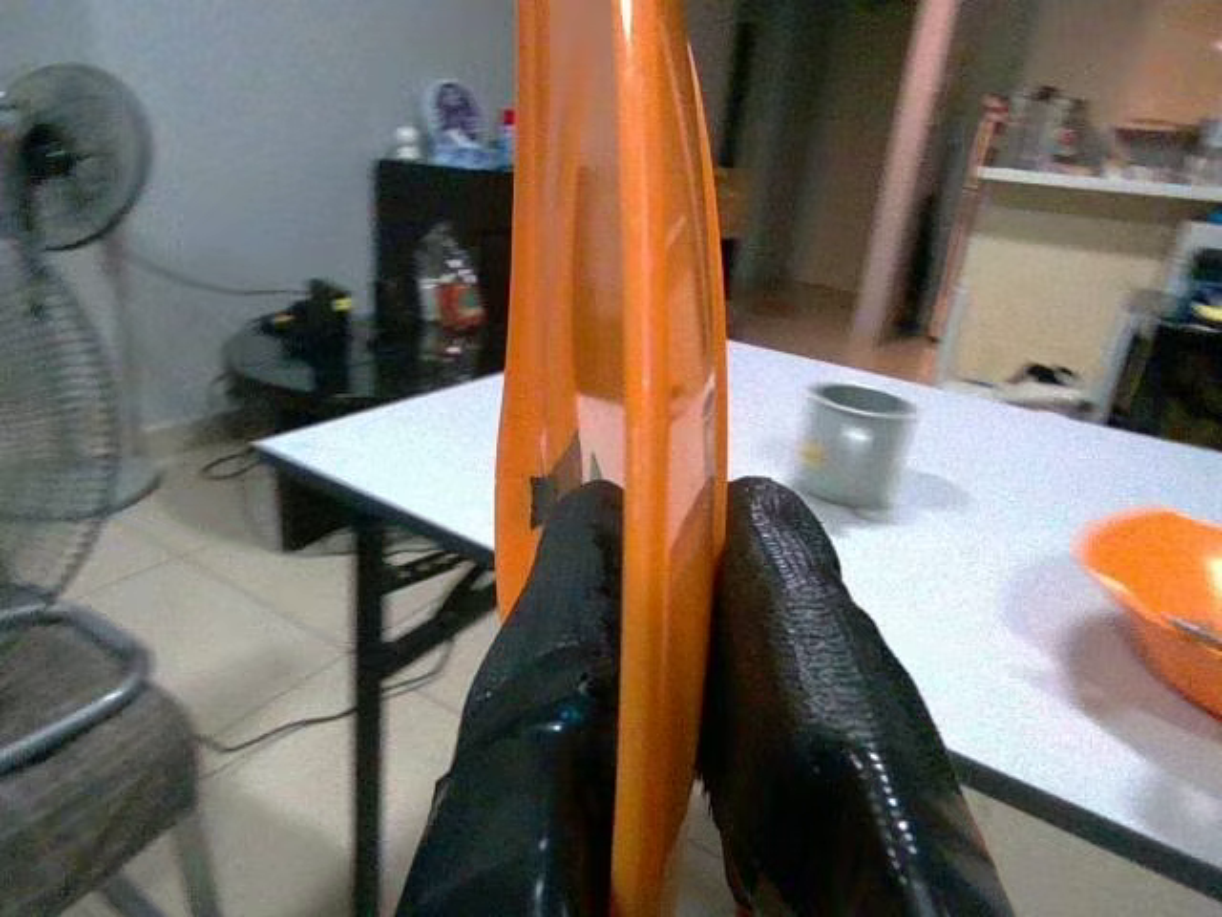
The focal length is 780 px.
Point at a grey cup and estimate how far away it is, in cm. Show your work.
Location: (854, 442)
Opposite edges: (802, 433), (904, 459)
Apparent size = sqrt((904 - 802)**2 + (459 - 433)**2) = 105 px
Physical size ~ 7.9 cm
Distance = focal length * physical size / apparent size = 780 * 7.9 / 105 = 58.7 cm
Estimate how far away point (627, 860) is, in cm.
6.0
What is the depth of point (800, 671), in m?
0.062
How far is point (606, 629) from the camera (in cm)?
6.7
